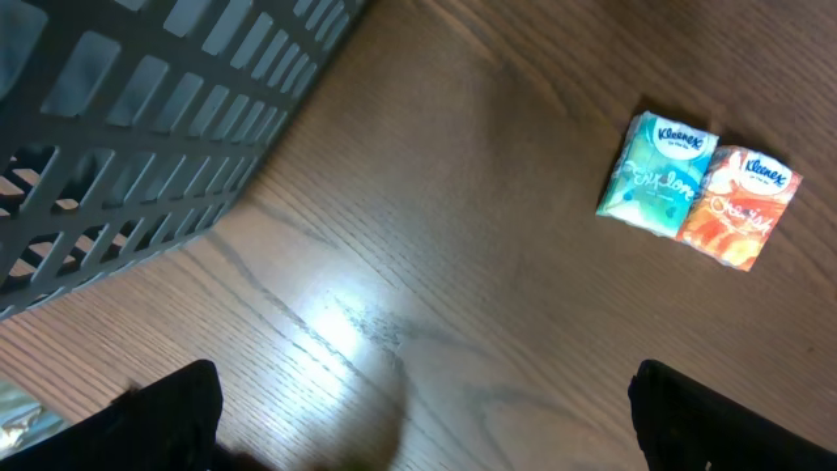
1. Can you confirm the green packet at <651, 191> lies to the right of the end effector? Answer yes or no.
Yes.
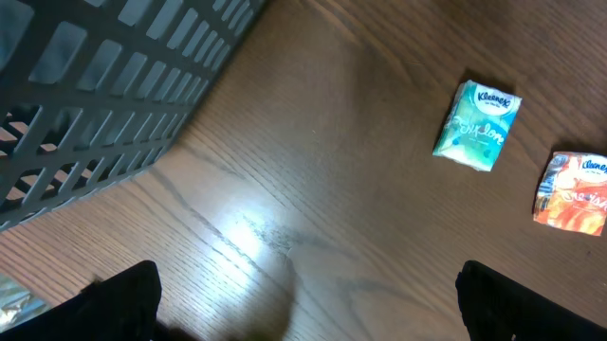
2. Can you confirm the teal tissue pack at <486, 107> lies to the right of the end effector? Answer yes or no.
Yes.
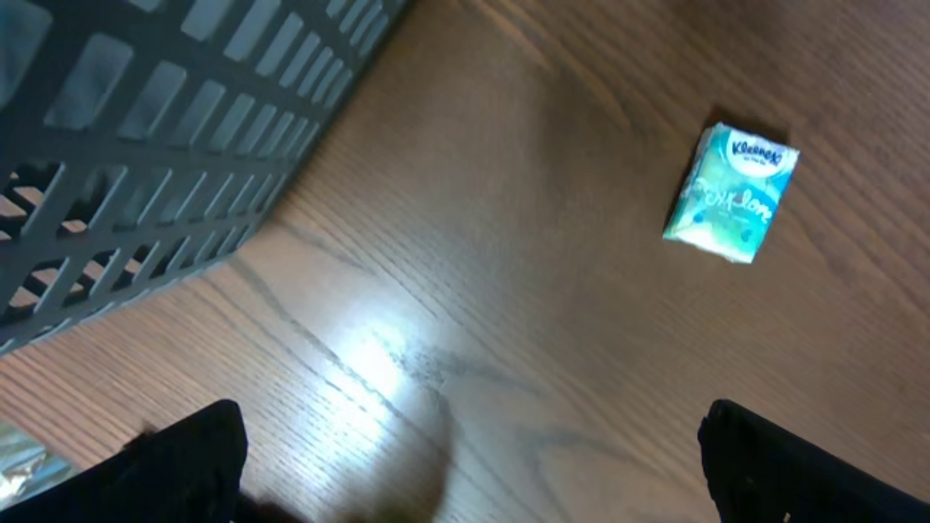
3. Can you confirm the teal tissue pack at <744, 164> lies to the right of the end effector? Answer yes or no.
Yes.
